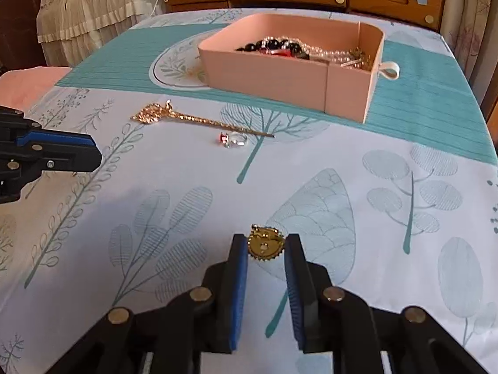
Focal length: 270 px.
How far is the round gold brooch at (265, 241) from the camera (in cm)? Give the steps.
Actual span: about 1.6 cm
Edges: (262, 260), (268, 227)
Apparent span = sqrt((268 - 262)^2 + (260 - 227)^2) = 34 px
Depth = focal length * actual span / apparent span = 270 * 1.6 / 34 = 12.7 cm
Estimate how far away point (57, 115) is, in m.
0.296
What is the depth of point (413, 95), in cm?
24.7
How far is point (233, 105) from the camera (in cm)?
25.3
